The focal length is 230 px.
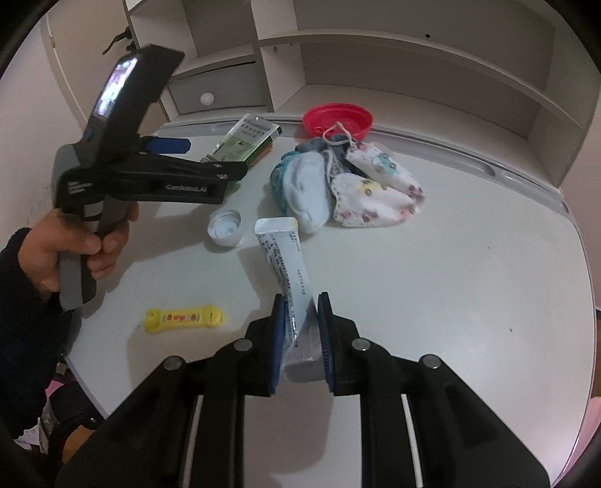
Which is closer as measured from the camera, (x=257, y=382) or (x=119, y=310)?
(x=257, y=382)

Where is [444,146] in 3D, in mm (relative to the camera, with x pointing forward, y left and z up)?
(225, -176, 125)

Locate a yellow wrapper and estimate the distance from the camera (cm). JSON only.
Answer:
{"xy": [184, 318], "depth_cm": 14.5}

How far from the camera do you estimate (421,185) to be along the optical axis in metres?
0.195

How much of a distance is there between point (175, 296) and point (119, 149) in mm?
122

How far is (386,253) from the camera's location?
0.538 ft

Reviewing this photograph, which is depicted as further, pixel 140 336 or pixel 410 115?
pixel 410 115

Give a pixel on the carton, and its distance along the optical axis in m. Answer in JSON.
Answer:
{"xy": [244, 143], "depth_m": 0.214}

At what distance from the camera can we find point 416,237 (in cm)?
16.8

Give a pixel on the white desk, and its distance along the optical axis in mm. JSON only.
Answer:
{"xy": [469, 285], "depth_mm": 140}

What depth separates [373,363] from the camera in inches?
2.77

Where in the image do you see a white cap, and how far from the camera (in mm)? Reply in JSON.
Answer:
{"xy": [225, 227], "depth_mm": 188}

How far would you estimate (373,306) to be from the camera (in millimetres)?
145

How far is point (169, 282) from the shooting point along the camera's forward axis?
0.574ft

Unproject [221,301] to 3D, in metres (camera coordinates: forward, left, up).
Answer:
(0.161, 0.059, -0.040)

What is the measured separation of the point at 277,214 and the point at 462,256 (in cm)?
15.9

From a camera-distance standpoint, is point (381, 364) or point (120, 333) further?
point (120, 333)

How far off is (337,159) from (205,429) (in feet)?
0.602

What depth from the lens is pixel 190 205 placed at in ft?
0.726

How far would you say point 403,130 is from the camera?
9.51 inches

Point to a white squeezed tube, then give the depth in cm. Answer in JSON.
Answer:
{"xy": [287, 259], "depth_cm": 13.1}

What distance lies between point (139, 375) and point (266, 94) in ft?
1.240
